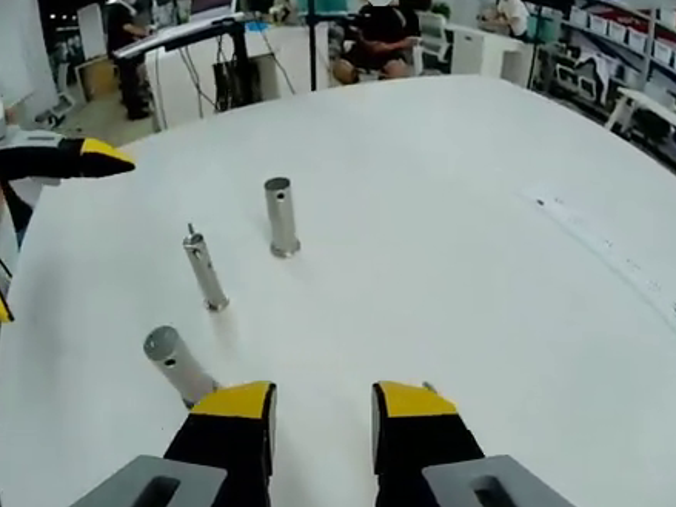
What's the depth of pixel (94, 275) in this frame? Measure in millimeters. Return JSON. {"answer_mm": 244}
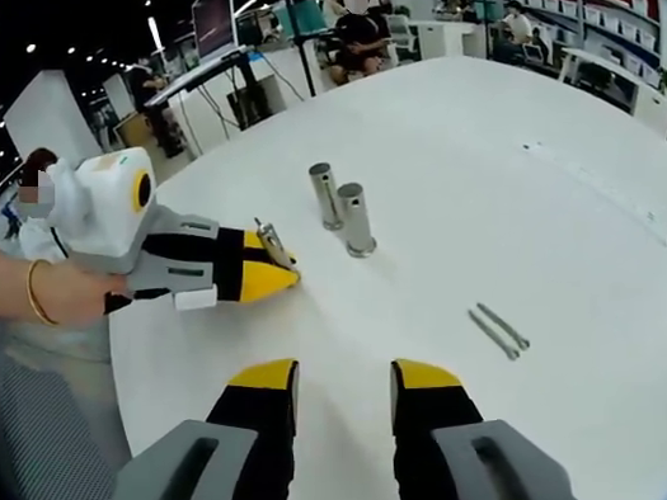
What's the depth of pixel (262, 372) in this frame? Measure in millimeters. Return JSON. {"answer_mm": 95}
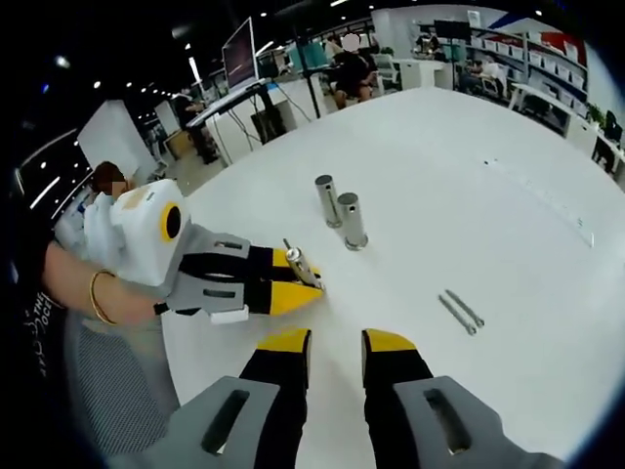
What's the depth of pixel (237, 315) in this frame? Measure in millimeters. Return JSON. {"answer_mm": 138}
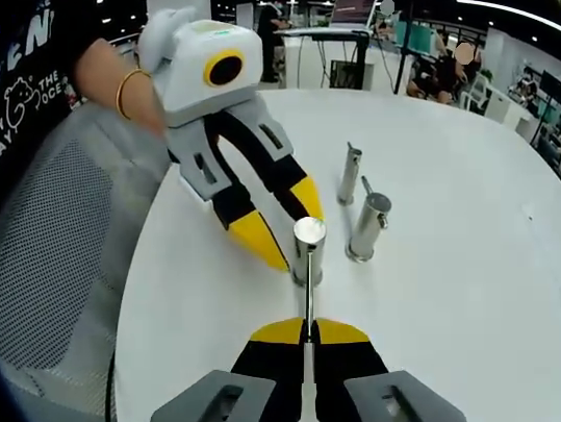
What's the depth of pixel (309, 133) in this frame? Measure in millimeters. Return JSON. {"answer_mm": 340}
